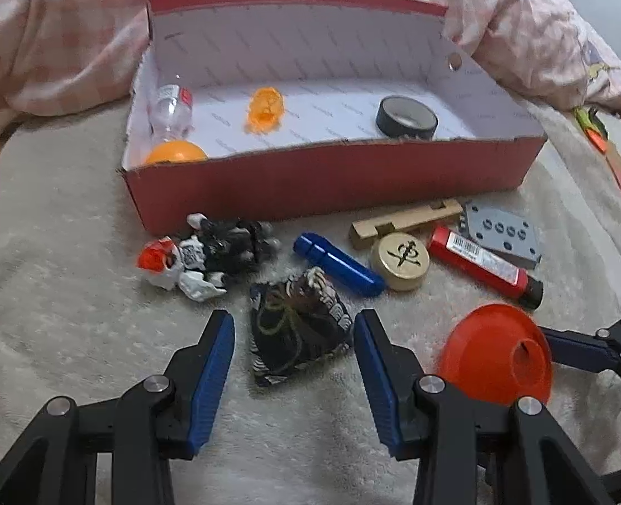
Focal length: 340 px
The nearer to the camera, of the pink checked quilt at pixel (61, 11) and the cream fleece blanket at pixel (61, 301), is the cream fleece blanket.
Subtracting the depth of the orange cone at pixel (499, 351) from that of the grey plate at pixel (502, 235) gives 3 inches.
The blue tube at pixel (337, 263) and the wooden block at pixel (402, 221) are 2 inches apart.
From the grey plate at pixel (502, 235) to the red cardboard box at pixel (330, 185) it is 5 inches.
The scene depth at the wooden block at pixel (402, 221) is 7 inches.
The distance between the lens and the red cardboard box at pixel (330, 185) is 7 inches.
In this image, the depth of the blue tube at pixel (337, 263) is roughly 6 inches.
